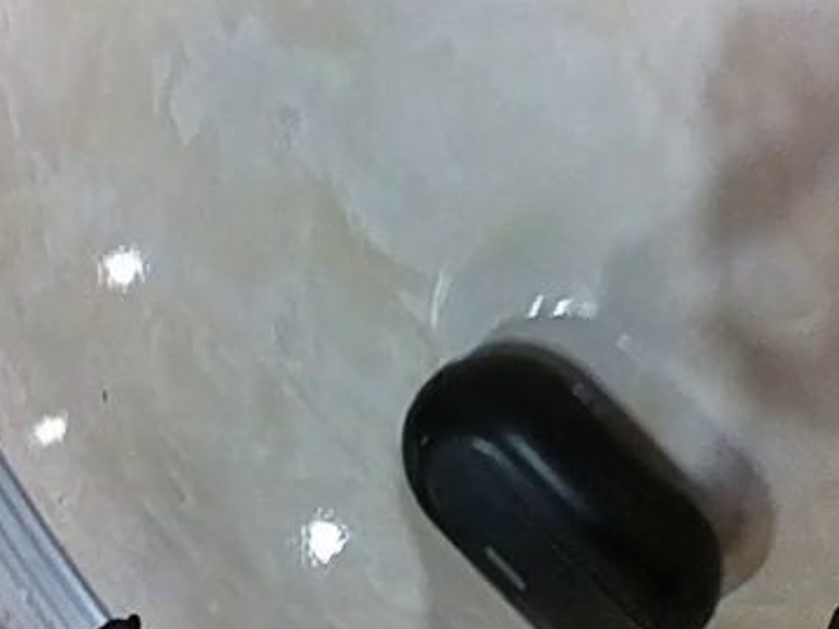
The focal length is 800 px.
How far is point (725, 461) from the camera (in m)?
0.133
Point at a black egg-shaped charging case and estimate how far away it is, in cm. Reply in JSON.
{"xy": [531, 468], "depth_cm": 12.5}
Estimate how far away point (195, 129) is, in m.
0.176
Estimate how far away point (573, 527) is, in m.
0.123
